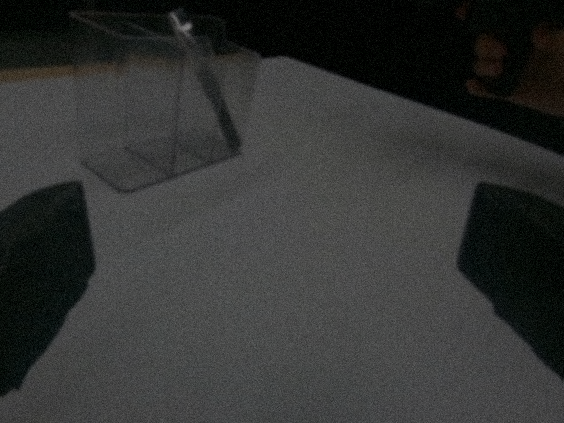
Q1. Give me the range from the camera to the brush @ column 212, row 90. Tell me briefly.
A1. 27.3 centimeters.

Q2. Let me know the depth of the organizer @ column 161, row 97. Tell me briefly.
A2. Around 23.9 centimeters.

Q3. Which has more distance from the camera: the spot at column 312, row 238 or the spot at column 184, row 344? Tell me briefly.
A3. the spot at column 312, row 238

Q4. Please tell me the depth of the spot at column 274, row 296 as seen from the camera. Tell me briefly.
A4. Approximately 21.1 centimeters.

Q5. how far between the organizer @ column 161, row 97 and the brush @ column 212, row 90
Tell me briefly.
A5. That's roughly 4.5 centimeters.

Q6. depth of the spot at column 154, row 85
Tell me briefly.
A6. Depth: 23.1 centimeters.

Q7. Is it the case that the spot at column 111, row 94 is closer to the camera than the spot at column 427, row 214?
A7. yes

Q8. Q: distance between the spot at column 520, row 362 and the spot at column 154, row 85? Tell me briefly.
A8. Close to 26.2 centimeters.

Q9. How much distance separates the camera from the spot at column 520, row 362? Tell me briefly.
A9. Roughly 21.6 centimeters.

